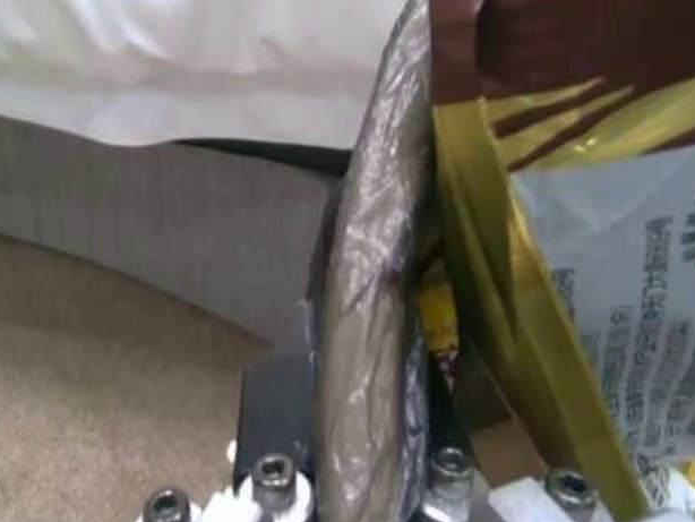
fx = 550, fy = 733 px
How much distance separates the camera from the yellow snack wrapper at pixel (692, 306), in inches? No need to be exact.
5 inches or so.
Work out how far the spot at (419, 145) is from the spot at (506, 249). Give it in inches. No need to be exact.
Just about 1 inch.
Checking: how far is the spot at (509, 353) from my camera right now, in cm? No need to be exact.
Approximately 13 centimetres.
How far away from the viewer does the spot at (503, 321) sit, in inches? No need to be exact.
It's 5 inches away.
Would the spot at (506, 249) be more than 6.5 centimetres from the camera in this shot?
Yes
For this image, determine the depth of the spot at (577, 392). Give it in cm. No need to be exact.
Maybe 13 centimetres.
